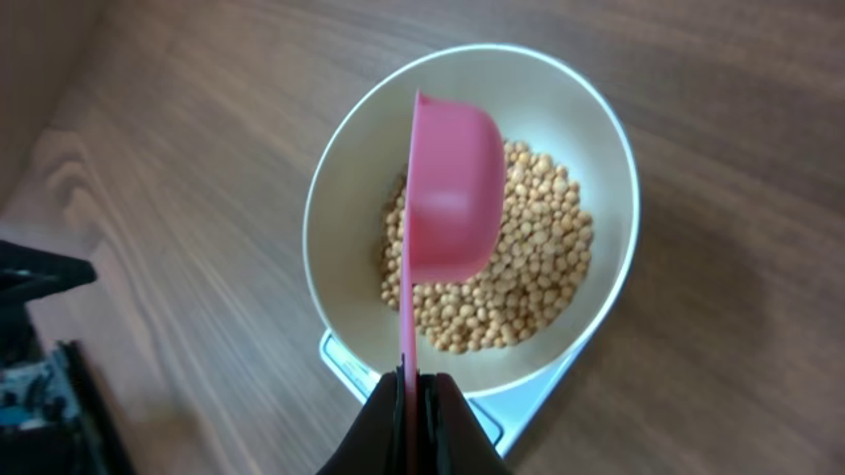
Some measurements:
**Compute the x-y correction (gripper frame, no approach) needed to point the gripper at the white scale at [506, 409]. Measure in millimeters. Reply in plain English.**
It's 50 millimeters right and 122 millimeters down in the gripper's frame.

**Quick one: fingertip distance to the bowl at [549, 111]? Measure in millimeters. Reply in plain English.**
It's 164 millimeters.

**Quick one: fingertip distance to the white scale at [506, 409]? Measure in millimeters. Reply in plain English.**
It's 173 millimeters.

